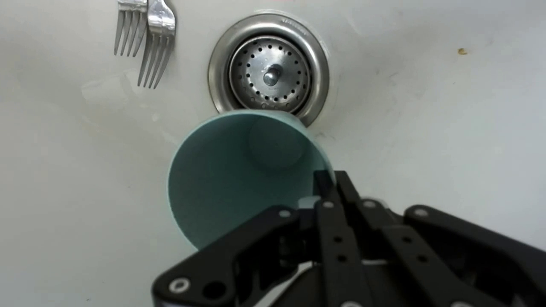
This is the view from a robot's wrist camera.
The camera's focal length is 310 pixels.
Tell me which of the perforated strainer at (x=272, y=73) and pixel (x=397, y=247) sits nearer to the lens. The closer one is pixel (x=397, y=247).
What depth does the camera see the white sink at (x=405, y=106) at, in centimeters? The white sink at (x=405, y=106) sits about 28.7 centimeters away.
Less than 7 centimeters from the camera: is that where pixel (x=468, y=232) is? no
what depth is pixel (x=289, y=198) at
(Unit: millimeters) Estimated at 250 millimeters.
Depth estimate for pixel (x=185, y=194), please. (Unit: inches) It's about 7.3 inches away.
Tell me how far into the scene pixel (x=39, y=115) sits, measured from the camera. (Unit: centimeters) I'd say 32.2 centimeters.
